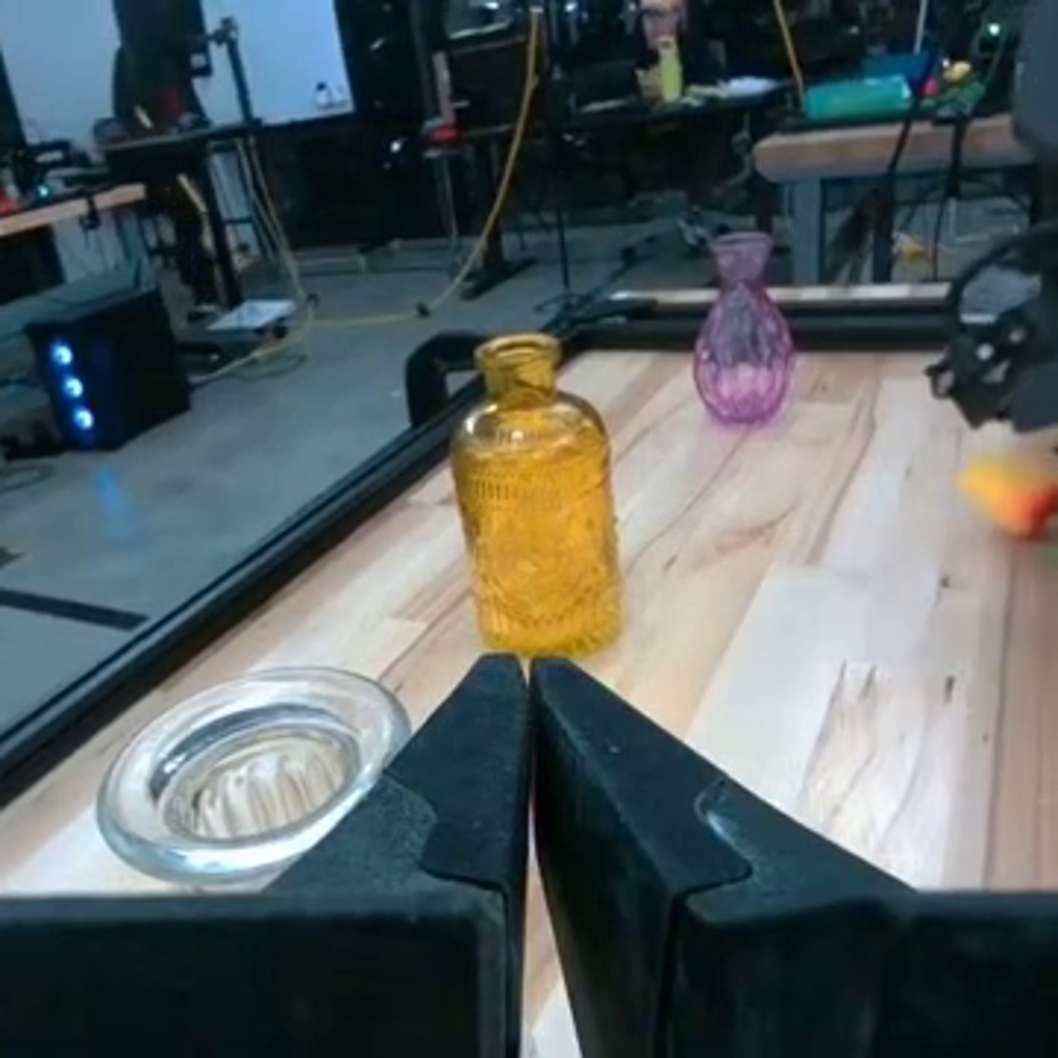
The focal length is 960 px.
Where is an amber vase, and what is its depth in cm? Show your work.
Pixel: (533, 439)
Edge pixels: (458, 501), (611, 490)
Span in the image = sqrt((611 - 458)^2 + (501 - 490)^2) = 153 px
Actual span ≈ 6.1 cm
Distance = focal length * actual span / span in the image = 960 * 6.1 / 153 = 38.3 cm
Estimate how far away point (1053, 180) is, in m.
0.351
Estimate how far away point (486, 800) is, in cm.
7.1
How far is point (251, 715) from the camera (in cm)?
16.5
